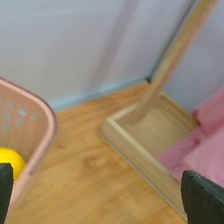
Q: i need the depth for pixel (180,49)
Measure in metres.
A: 0.585 metres, roughly.
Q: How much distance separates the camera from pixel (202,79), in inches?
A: It's 32.7 inches away.
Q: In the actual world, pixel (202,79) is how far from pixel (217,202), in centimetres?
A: Roughly 76.9 centimetres in a straight line.
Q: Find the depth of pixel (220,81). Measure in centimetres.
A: Its depth is about 79.8 centimetres.
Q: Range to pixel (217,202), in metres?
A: Depth: 0.102 metres.
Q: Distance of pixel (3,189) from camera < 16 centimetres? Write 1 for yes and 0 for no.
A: 1
